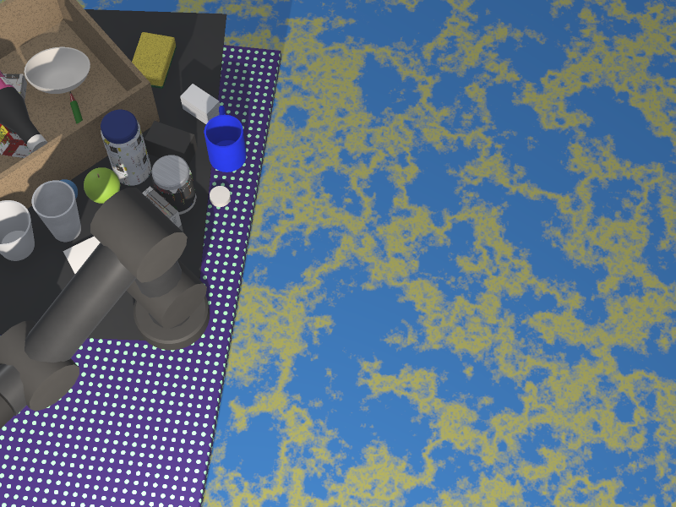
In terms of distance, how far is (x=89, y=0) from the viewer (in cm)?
306.6

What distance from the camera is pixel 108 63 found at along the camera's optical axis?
212.6 cm

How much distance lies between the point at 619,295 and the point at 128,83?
123.9 cm

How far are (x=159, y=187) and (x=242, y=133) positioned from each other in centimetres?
17.0

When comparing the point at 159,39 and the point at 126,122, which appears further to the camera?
the point at 159,39

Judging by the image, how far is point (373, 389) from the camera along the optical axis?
2603mm

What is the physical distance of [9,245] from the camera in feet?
6.295

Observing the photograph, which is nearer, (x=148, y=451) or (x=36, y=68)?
(x=148, y=451)

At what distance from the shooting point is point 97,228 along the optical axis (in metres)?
1.645

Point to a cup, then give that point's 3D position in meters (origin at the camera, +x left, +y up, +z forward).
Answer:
(56, 204), at (0.469, 0.082, 1.989)

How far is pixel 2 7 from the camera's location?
207.6cm

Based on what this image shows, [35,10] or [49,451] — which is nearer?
[49,451]

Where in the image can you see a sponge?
(155, 57)

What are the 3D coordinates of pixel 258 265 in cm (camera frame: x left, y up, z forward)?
(18.3, -2.8, 273.4)

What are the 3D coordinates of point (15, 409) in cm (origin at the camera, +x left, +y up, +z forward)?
(46.5, -22.5, 172.3)

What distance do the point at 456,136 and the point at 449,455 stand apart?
0.795m

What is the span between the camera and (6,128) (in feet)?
6.616

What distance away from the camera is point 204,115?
2083mm

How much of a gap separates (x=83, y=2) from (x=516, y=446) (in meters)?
1.567
